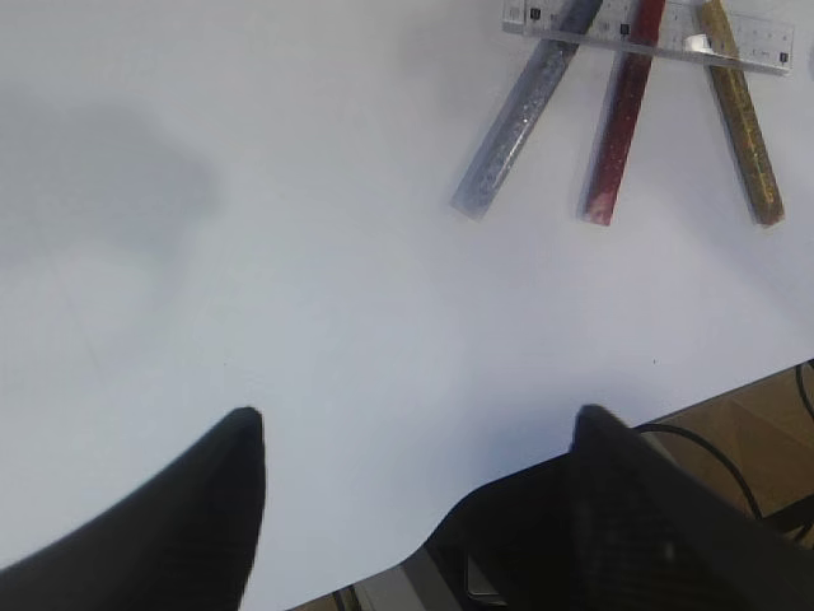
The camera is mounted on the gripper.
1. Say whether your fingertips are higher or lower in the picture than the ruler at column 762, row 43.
Lower
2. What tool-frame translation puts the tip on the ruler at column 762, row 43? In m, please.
Right by 0.192 m, then up by 0.072 m, then forward by 0.273 m
